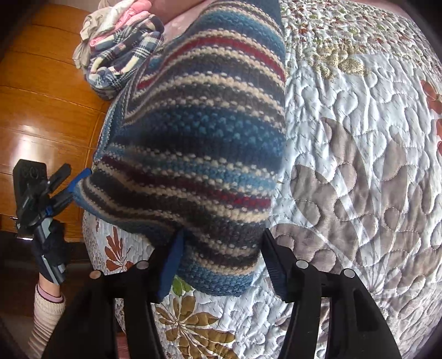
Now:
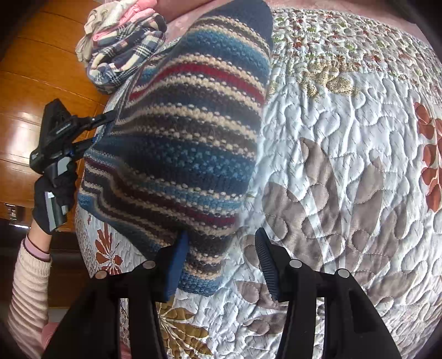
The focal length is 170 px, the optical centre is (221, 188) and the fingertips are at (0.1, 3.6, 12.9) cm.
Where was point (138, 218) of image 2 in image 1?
[158, 213]
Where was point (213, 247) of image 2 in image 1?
[242, 236]
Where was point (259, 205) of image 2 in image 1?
[288, 190]
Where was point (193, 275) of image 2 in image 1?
[213, 272]
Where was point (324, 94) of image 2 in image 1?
[338, 75]
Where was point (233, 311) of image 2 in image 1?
[264, 311]
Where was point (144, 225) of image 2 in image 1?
[165, 220]
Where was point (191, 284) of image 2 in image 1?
[211, 282]
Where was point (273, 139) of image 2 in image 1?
[294, 122]
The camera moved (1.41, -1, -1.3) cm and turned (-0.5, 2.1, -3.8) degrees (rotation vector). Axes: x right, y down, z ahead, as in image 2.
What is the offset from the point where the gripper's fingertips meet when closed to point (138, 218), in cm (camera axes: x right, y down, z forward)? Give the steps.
In image 1: (158, 213)
Lens distortion: significant, but it mostly cancels in the depth
Corrected for the turn = (158, 213) rotated by (0.5, -2.1, 3.8) degrees = (149, 207)
Parallax in x = 149 − 138 = 11 px
Pixels from centre = 149 − 221 = -72 px
Depth = (focal length × move right − pixels from centre × move ahead) / parallax = (170 × 1.41 − (-72) × (-1.3)) / 11 = (239.7 − 93.6) / 11 = 146.1 / 11 = 13.3 cm
Right of the camera ≈ -7.2 cm
Down from the camera ≈ 2.7 cm
From the fingertips = (right, down, depth) − fingertips = (-7.2, 2.7, 13.3) − (0.1, 3.6, 12.9) = (-7.3, -0.9, 0.4) cm
Is that point where the fingertips would close? no
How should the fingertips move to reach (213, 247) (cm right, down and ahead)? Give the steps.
In image 1: (242, 236)
Lens distortion: small
Corrected for the turn = (242, 236) rotated by (0.5, -2.1, 3.8) degrees = (233, 235)
Parallax in x = 233 − 213 = 20 px
Pixels from centre = 233 − 221 = 12 px
Depth = (focal length × move right − pixels from centre × move ahead) / parallax = (170 × 1.41 − 12 × (-1.3)) / 20 = (239.7 − (-15.6)) / 20 = 255.3 / 20 = 12.8 cm
Right of the camera ≈ -0.6 cm
Down from the camera ≈ 4.6 cm
From the fingertips = (right, down, depth) − fingertips = (-0.6, 4.6, 12.8) − (0.1, 3.6, 12.9) = (-0.7, 1.0, -0.1) cm
Is that point where the fingertips would close? yes
